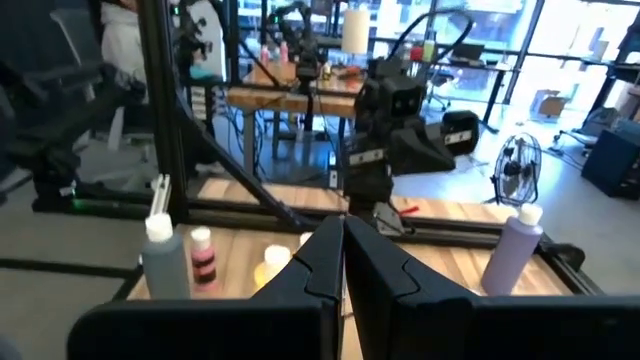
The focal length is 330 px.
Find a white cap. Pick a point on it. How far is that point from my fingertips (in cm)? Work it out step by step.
Where the fingertips would meet: at (349, 231), depth ≈ 10.9 cm
White cap: at (158, 224), depth ≈ 37.7 cm
Ahead = object depth - fingertip depth = 37.7 - 10.9 = 26.8 cm
Right of the fingertips ≈ -19.7 cm
Down from the fingertips ≈ 3.8 cm
Straight-line distance = √(ahead² + right² + down²) = √(26.8² + (-19.7)² + 3.8²) = 33.5 cm
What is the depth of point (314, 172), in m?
2.536
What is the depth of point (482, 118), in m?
4.299
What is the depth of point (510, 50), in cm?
428.8
